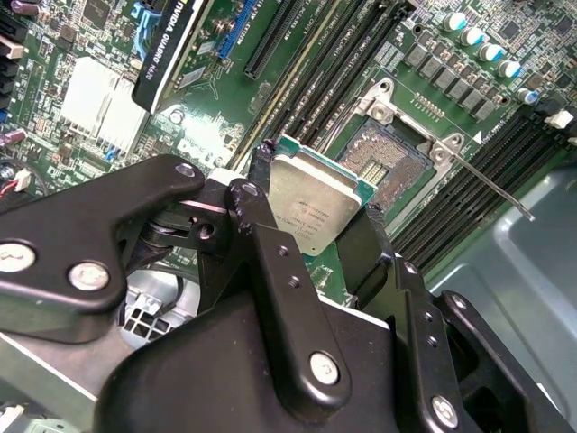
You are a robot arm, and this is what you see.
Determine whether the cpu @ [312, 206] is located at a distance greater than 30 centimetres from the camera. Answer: no
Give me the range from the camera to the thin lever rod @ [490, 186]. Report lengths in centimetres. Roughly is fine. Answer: 22 centimetres
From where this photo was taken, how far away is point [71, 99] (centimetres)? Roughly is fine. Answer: 20 centimetres
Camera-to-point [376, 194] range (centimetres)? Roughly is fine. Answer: 23 centimetres
